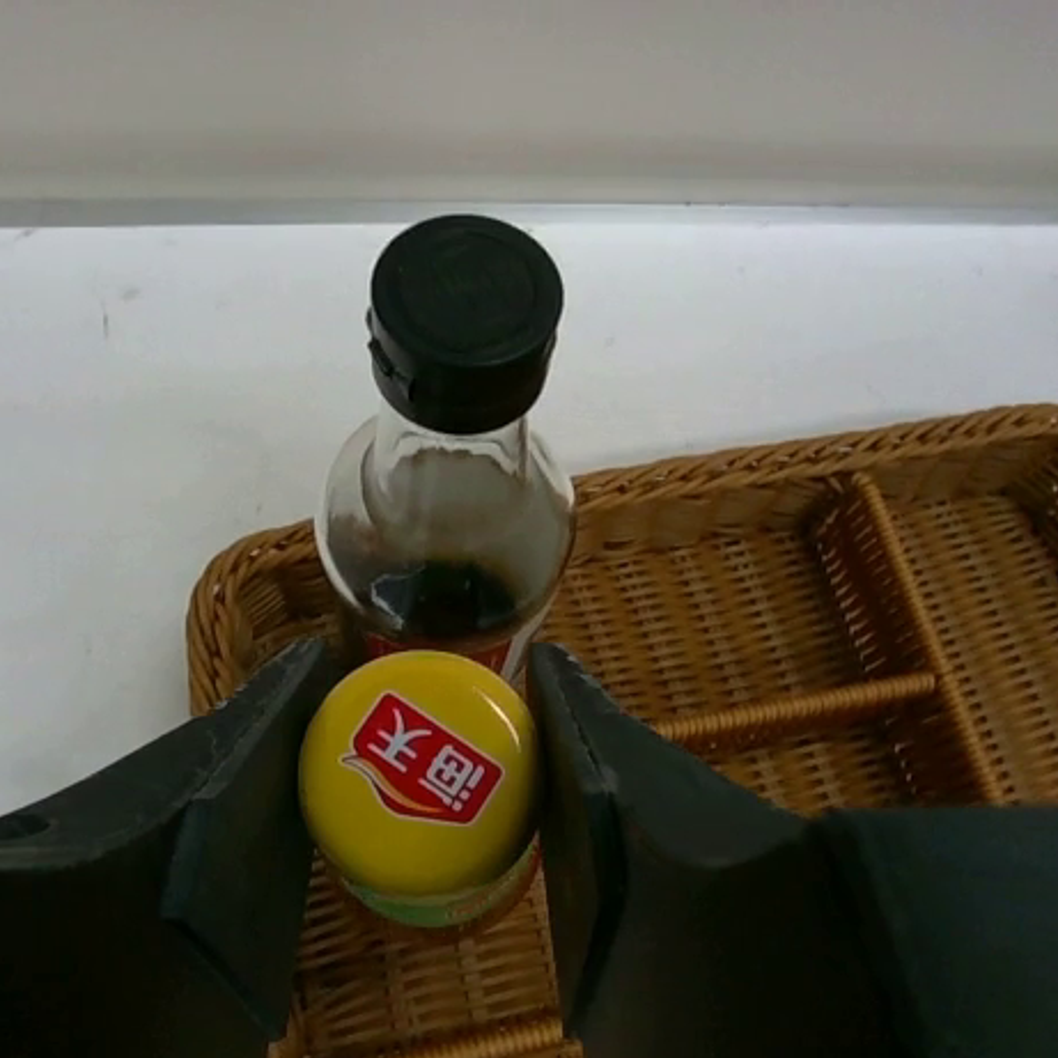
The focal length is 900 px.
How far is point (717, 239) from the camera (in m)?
0.493
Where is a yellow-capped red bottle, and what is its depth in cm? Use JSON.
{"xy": [418, 758], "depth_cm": 11.2}
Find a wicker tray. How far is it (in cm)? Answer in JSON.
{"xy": [1036, 586], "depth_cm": 40.4}
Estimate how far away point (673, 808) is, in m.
0.079
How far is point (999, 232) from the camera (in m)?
0.505
